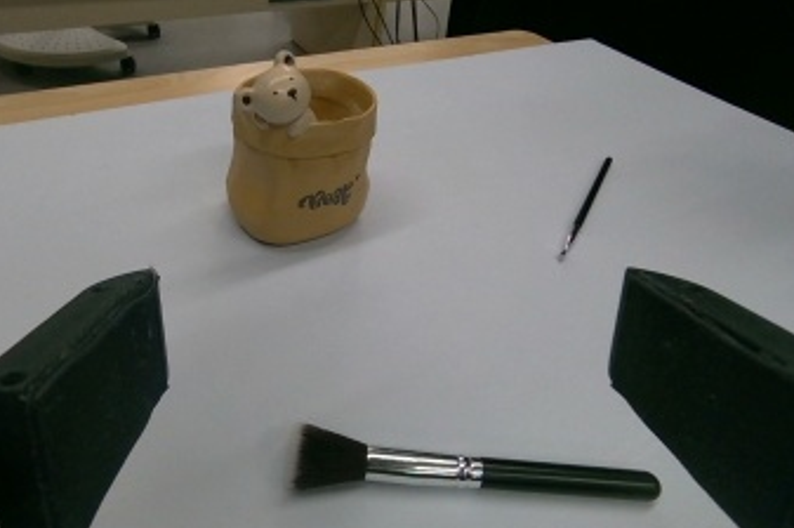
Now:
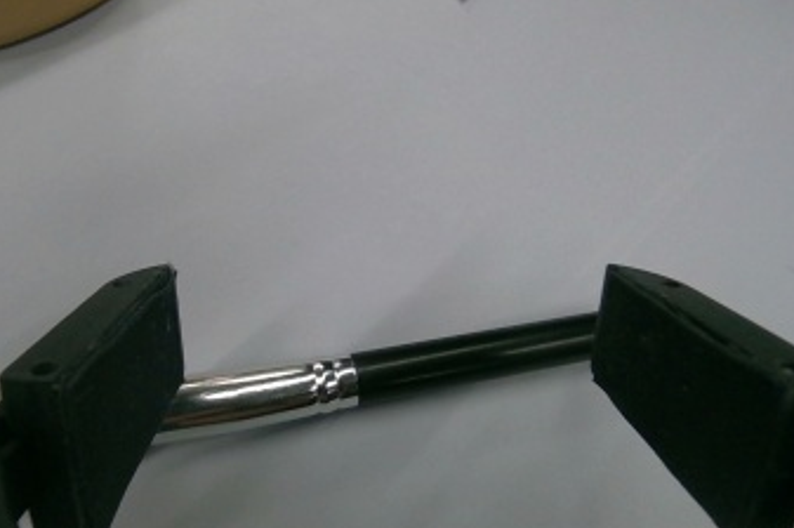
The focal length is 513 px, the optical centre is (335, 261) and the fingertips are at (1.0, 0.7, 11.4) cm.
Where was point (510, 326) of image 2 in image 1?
[574, 464]
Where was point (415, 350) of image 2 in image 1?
[517, 464]
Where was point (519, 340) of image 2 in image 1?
[582, 473]
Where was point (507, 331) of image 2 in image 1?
[575, 466]
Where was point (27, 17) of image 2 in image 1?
[306, 233]
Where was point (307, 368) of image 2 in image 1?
[454, 457]
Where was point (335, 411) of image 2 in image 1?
[465, 488]
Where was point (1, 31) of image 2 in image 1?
[287, 235]
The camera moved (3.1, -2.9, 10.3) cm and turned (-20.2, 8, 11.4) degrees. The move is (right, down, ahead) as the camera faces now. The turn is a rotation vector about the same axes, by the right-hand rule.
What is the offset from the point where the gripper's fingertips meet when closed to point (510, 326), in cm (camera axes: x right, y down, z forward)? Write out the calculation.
Same point in image 1: (574, 464)
Lens distortion: small
Without the rotation = (574, 464) rotated by (20.2, -8, -11.4) degrees = (495, 231)
Parallax in y = 231 - 326 = -95 px
Pixels from centre = 231 - 261 = -30 px
Depth = (focal length * move down - pixels from centre * move ahead) / parallax = (513 * (-2.9) - (-30) * 10.3) / (-95) = (-1487.7 - (-309)) / (-95) = -1178.7 / (-95) = 12.4 cm
Right of the camera = (x - centre x) * depth / focal length = (510 - 335) * 12.4 / 513 = 4.2 cm
Down from the camera = (y - centre y) * depth / focal length = (326 - 261) * 12.4 / 513 = 1.6 cm
Offset = (right, down, depth) - fingertips = (4.2, 1.6, 12.4) - (1.0, 0.7, 11.4) = (3.2, 0.9, 1.0) cm
Between the fingers? maybe
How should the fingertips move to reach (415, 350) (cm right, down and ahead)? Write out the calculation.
Same point in image 1: (517, 464)
Lens distortion: small
Without the rotation = (517, 464) rotated by (20.2, -8, -11.4) degrees = (447, 242)
Parallax in y = 242 - 350 = -108 px
Pixels from centre = 242 - 261 = -19 px
Depth = (focal length * move down - pixels from centre * move ahead) / parallax = (513 * (-2.9) - (-19) * 10.3) / (-108) = (-1487.7 - (-195.7)) / (-108) = -1292 / (-108) = 12.0 cm
Right of the camera = (x - centre x) * depth / focal length = (415 - 335) * 12.0 / 513 = 1.9 cm
Down from the camera = (y - centre y) * depth / focal length = (350 - 261) * 12.0 / 513 = 2.1 cm
Offset = (right, down, depth) - fingertips = (1.9, 2.1, 12.0) - (1.0, 0.7, 11.4) = (0.9, 1.4, 0.6) cm
Between the fingers? maybe
